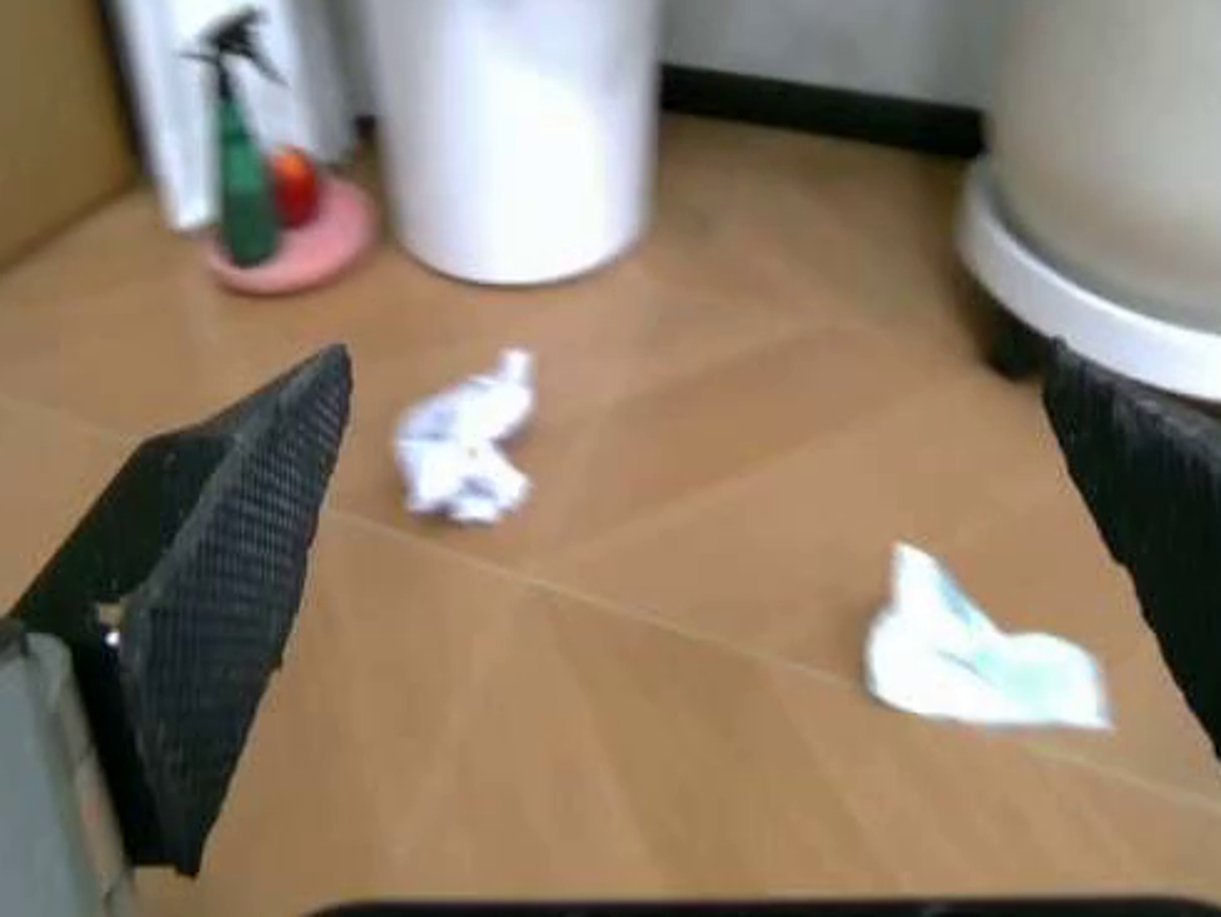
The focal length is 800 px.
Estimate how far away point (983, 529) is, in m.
0.71
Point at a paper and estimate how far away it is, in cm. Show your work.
Location: (943, 664)
Endpoints: (876, 618), (1103, 687)
Apparent size = sqrt((1103 - 876)^2 + (687 - 618)^2) = 237 px
Real size: about 16.7 cm
Depth = focal length * real size / apparent size = 800 * 16.7 / 237 = 56.4 cm
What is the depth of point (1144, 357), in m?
0.73
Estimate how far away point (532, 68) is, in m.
0.87
